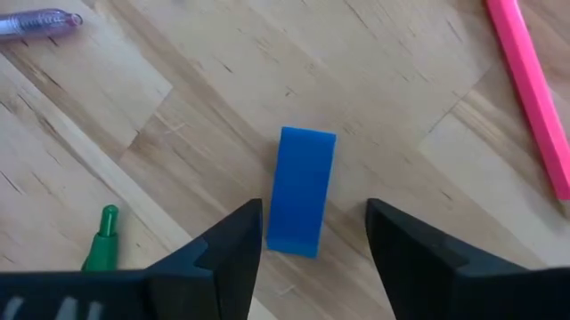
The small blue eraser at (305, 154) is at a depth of 10.1 centimetres.
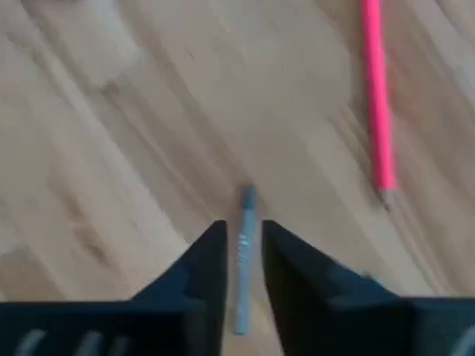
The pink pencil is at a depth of 15.4 centimetres.
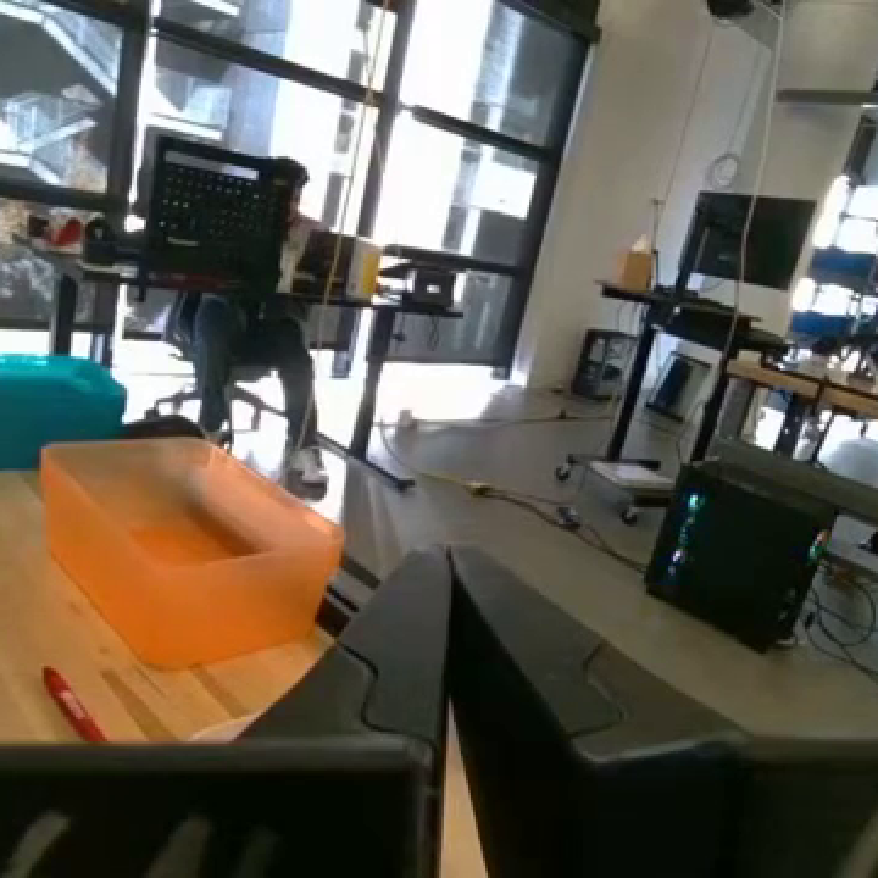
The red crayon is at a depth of 36.9 centimetres.
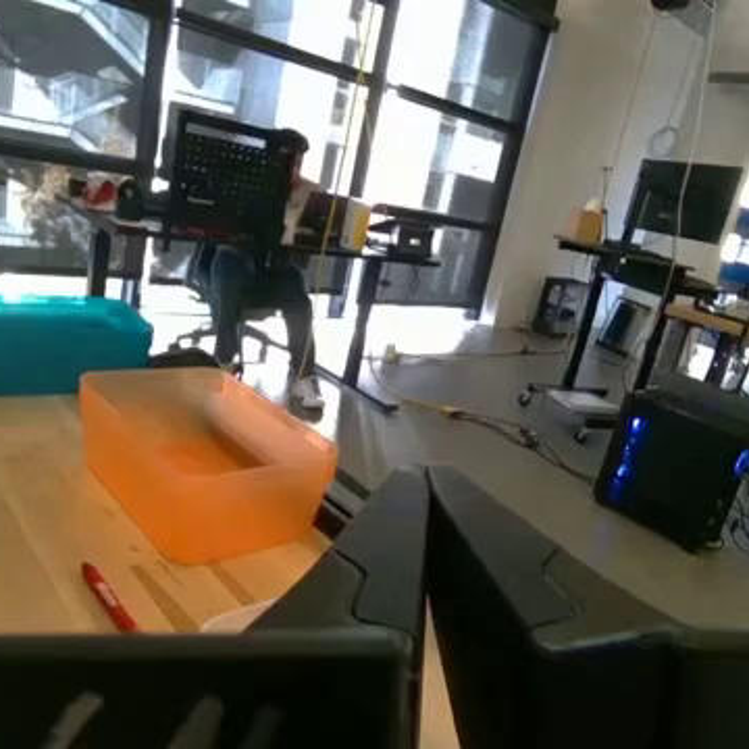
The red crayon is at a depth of 36.8 centimetres.
